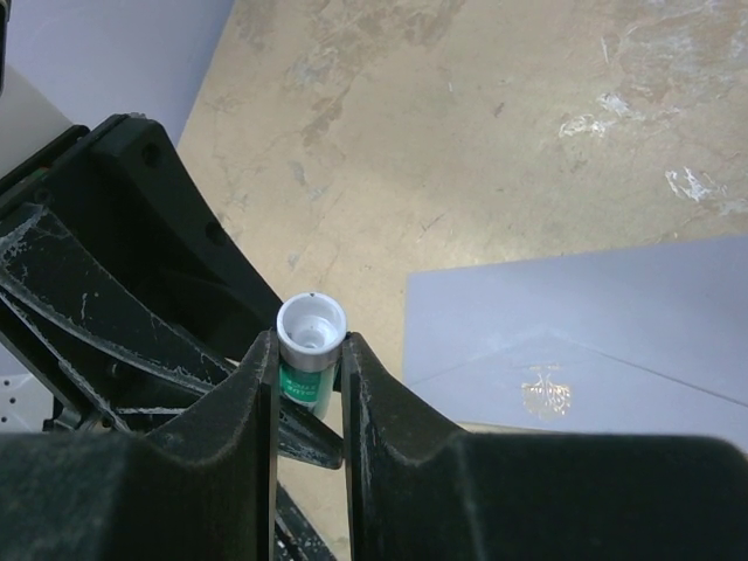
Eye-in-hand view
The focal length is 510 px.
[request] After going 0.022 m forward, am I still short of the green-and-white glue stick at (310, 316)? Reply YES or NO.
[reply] NO
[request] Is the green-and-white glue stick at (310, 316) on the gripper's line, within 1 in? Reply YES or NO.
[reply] YES
